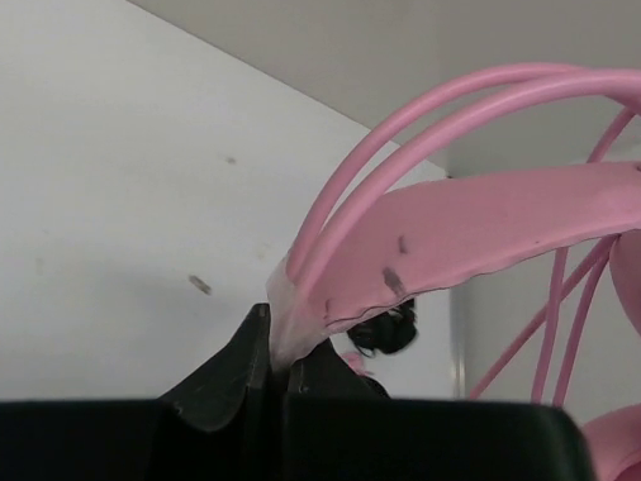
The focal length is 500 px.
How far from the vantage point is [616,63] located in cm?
64.2

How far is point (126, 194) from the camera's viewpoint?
53.1 cm

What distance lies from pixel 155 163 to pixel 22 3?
19.5cm

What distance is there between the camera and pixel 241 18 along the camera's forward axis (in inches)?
23.25

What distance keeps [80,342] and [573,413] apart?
80.4cm

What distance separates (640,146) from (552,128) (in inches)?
6.23

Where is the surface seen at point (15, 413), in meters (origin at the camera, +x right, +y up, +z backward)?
(-0.021, -0.012, -0.034)

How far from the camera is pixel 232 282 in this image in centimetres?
61.3

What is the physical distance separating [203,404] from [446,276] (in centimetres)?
5.5

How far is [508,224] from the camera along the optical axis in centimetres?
10.9

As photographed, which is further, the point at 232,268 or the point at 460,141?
the point at 460,141

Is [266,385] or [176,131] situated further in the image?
[176,131]

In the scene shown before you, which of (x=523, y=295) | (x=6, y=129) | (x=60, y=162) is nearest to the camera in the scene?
(x=6, y=129)

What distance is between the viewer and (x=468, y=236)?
0.109 m

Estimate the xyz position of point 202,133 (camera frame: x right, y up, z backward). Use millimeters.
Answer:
(-146, 131, -613)

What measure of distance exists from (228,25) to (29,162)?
28.4cm

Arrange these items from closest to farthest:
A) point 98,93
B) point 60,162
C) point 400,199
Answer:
point 400,199
point 60,162
point 98,93

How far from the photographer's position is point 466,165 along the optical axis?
39.14 inches

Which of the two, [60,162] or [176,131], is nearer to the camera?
[60,162]

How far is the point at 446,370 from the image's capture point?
0.934 m

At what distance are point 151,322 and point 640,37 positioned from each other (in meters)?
0.643

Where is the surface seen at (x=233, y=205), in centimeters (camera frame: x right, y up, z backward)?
(-11.0, 4.4, -63.2)

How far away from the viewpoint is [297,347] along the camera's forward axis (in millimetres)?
105
